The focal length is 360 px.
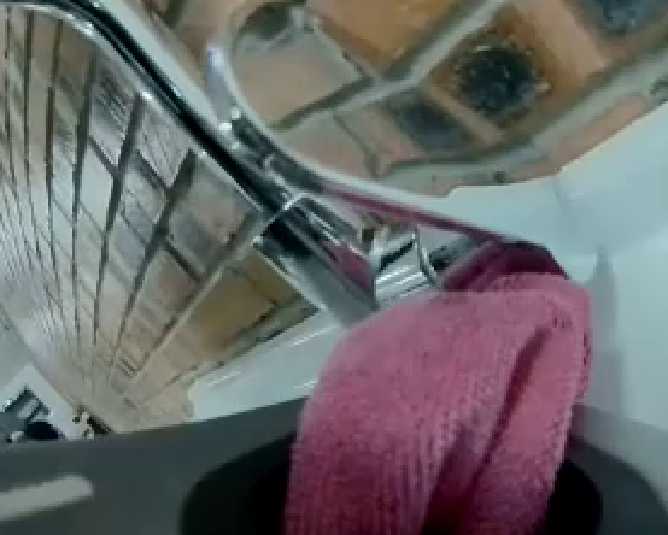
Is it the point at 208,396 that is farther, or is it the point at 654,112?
the point at 208,396

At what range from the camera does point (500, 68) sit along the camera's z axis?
0.397 feet

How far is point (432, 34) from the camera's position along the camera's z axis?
0.416 feet

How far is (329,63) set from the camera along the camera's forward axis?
0.497 feet

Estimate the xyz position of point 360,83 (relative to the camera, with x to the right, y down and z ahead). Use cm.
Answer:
(0.9, -8.2, 15.1)

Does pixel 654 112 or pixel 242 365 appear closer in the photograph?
pixel 654 112

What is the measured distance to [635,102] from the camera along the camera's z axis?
10.0cm

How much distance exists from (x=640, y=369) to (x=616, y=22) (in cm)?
12.5

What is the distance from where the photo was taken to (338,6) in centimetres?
13.9

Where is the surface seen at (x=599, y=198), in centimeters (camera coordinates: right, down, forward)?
(10.1, -2.4, 11.4)

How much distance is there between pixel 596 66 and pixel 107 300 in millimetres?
672

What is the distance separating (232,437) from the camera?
0.080 meters

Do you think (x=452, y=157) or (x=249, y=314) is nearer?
(x=452, y=157)

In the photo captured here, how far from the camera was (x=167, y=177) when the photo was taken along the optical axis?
11.15 inches

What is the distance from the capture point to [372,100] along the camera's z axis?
0.152 meters

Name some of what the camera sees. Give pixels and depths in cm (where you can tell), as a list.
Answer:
- cloth [447, 415]
- faucet stem [293, 225]: 12.2 cm

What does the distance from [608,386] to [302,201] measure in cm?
11.9
